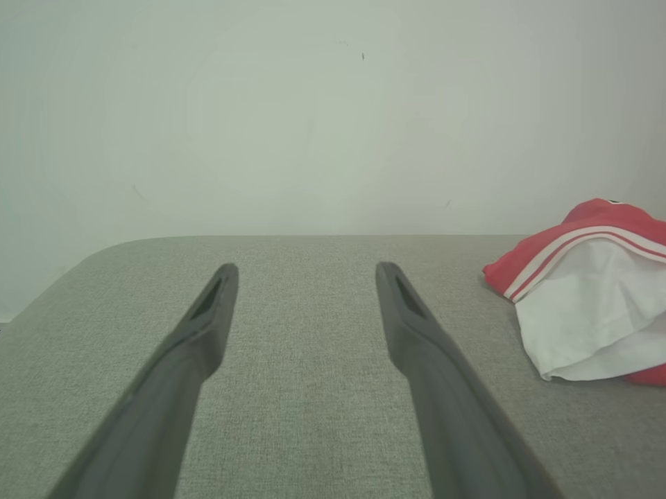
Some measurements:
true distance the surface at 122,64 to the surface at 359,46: 38.1 centimetres
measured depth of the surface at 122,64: 51.5 centimetres
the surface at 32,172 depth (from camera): 55.6 centimetres
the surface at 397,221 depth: 67.4 centimetres
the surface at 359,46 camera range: 54.9 centimetres
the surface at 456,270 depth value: 39.9 centimetres
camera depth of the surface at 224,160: 59.0 centimetres
